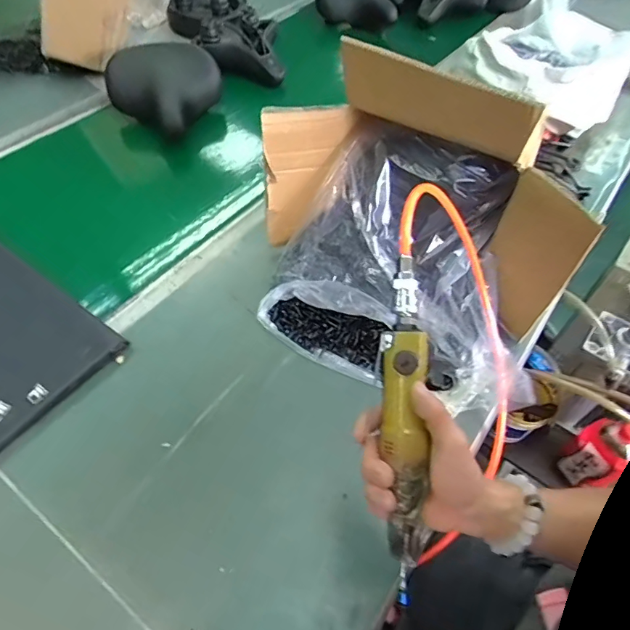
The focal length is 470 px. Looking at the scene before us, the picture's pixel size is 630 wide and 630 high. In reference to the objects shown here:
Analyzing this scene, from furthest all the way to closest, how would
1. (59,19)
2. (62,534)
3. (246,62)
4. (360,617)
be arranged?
(246,62) > (59,19) > (62,534) > (360,617)

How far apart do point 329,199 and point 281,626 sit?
0.538 meters

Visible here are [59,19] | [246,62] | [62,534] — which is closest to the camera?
[62,534]

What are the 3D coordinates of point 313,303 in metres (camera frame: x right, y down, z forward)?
(-0.002, -0.017, 0.689)

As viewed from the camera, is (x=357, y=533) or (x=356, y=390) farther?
(x=356, y=390)

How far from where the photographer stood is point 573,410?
0.955m

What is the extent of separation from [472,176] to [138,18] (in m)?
1.202

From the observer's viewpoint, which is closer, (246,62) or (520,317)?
(520,317)

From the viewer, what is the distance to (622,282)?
902mm

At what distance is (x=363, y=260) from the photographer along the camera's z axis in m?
0.687

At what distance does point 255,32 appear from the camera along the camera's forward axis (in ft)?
3.818

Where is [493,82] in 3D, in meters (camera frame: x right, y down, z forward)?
(0.382, -0.496, 0.993)

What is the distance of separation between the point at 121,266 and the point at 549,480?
1124 millimetres

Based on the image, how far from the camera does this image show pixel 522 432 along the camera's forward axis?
0.919 metres

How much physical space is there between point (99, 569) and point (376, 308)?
45.4 centimetres

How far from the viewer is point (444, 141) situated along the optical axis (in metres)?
0.600

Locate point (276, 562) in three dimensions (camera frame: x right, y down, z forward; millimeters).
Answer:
(-42, 274, 515)

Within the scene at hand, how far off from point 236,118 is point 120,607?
990mm

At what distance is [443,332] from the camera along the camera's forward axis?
63.8cm

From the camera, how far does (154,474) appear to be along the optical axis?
56.6 cm

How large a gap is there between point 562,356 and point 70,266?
122.8cm

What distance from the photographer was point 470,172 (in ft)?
2.000

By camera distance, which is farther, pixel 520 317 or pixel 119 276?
pixel 119 276
